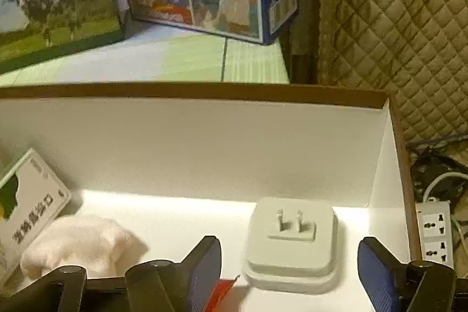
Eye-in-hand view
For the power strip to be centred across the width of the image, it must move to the left.
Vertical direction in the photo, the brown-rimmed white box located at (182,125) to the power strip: down.
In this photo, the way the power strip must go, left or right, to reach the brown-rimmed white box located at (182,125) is left.
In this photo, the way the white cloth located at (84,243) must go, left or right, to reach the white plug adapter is right.
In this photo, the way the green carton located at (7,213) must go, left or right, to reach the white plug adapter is right.
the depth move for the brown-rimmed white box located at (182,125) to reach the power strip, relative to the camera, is farther
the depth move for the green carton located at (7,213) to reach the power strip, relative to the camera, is farther
